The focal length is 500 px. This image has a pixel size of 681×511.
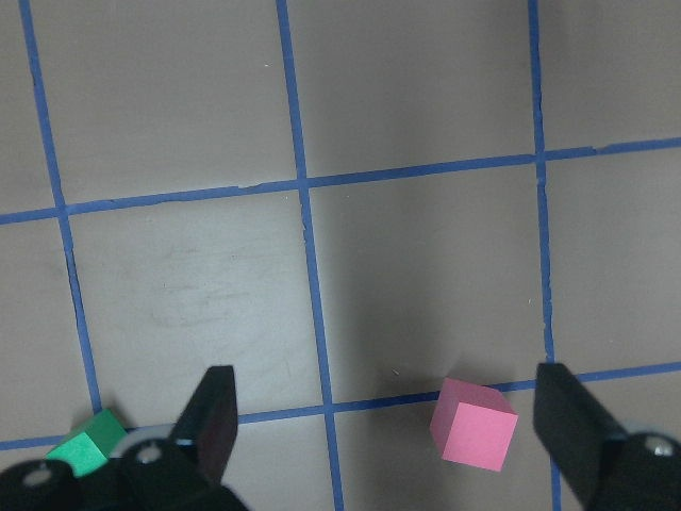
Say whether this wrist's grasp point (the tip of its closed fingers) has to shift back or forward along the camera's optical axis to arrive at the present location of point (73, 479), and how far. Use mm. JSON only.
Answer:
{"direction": "back", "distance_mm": 62}

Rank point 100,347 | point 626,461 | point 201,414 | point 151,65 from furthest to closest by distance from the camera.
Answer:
point 100,347 → point 151,65 → point 201,414 → point 626,461

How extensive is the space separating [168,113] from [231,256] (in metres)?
0.15

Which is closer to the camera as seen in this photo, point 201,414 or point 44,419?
point 201,414

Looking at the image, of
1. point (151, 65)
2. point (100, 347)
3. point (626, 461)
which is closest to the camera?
point (626, 461)

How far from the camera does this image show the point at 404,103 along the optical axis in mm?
488

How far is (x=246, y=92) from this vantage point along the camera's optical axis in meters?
0.48

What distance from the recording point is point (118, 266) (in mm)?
500

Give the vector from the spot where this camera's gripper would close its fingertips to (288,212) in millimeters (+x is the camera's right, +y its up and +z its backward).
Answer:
(-72, 80, -339)

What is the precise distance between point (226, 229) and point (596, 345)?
40.6 cm

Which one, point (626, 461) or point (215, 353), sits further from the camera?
point (215, 353)

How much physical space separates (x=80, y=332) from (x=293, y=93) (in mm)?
324

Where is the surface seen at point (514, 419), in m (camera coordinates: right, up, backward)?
(0.157, -0.158, -0.473)

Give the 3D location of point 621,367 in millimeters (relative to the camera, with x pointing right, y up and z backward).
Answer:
(293, -122, -533)

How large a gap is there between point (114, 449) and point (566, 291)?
48.3 centimetres

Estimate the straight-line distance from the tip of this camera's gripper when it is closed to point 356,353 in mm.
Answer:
368

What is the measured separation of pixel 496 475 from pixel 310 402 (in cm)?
22.0

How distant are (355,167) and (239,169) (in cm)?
11.4

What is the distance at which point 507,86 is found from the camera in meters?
0.49

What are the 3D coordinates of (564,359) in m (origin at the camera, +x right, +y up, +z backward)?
(0.229, -0.112, -0.529)

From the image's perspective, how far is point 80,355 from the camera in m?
0.51

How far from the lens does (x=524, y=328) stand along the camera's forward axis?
523mm

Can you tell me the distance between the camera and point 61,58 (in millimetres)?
471

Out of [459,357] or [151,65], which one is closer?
[151,65]

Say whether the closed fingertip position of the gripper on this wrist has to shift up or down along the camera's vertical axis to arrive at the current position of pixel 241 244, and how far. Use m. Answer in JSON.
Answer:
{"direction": "up", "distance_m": 0.048}

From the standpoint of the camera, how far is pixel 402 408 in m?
0.53

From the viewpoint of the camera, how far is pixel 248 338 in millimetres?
515
